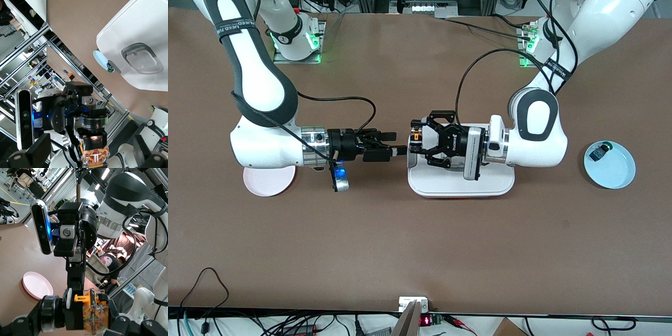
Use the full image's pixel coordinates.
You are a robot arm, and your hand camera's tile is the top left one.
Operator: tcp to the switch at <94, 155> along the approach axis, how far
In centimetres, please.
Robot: 2.1 centimetres
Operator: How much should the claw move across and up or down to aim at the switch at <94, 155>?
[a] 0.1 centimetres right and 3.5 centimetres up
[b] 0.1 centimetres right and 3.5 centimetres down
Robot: [b]
